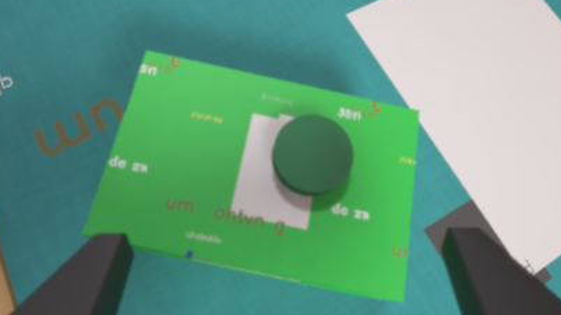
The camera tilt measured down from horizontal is 74 degrees.
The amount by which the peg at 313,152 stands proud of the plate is 0.7 centimeters.
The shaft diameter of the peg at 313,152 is 2.6 centimeters.
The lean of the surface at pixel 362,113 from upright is 90 degrees.
